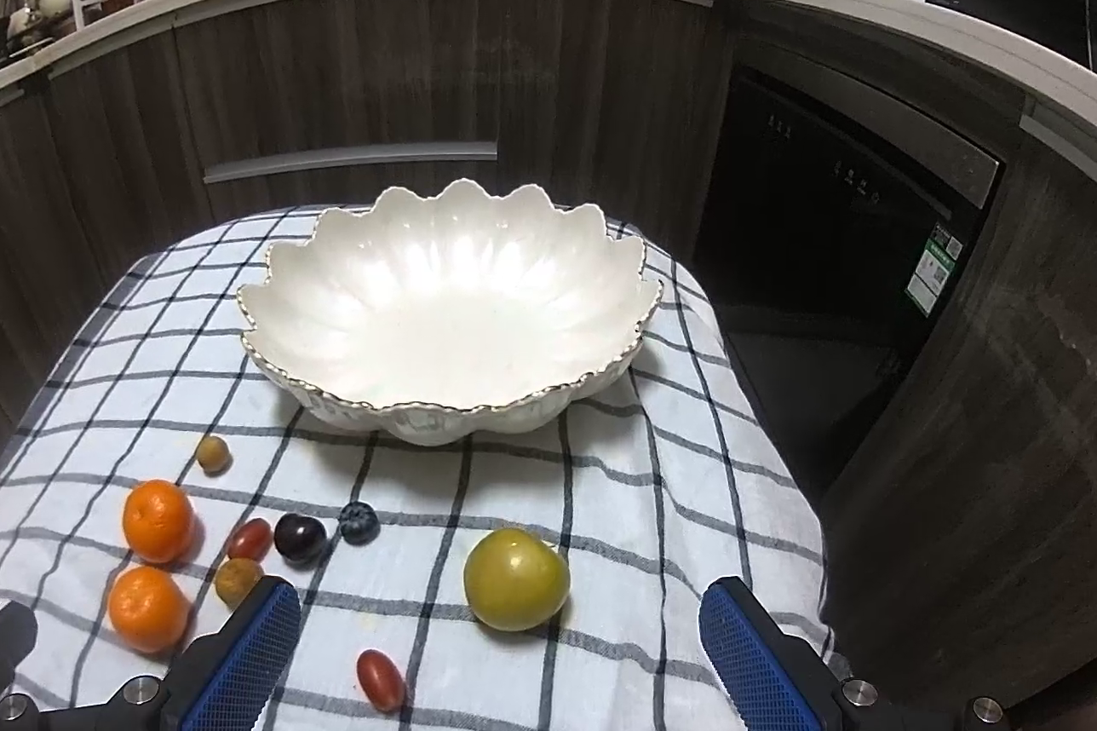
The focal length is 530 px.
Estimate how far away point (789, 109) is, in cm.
54.7
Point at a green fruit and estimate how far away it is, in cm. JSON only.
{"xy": [514, 572], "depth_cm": 21.7}
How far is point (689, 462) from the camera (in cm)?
30.3
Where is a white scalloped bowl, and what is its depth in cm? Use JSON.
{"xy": [438, 319], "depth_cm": 39.6}
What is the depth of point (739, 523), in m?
0.272
